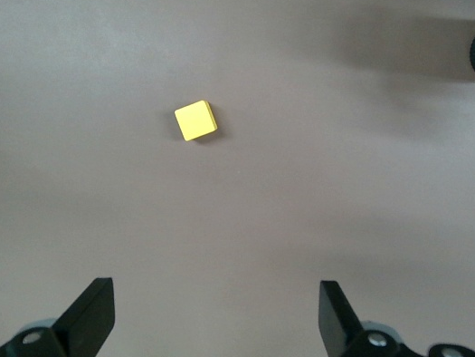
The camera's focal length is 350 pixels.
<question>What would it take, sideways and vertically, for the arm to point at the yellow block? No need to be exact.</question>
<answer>Move 6 centimetres left and 8 centimetres up to align with the yellow block.</answer>
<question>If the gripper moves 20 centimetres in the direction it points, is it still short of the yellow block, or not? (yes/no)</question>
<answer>yes</answer>
